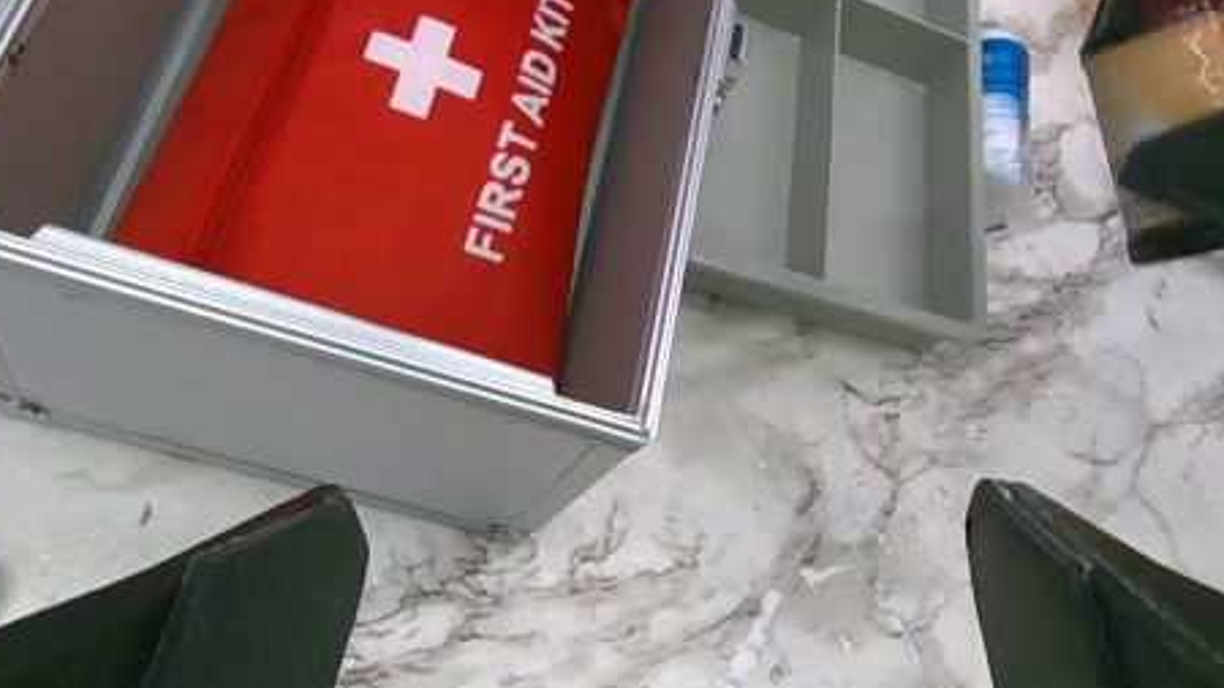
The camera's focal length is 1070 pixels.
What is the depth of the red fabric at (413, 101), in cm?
33.9
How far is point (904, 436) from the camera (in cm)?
42.3
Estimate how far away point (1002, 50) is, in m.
0.476
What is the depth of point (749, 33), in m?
0.452
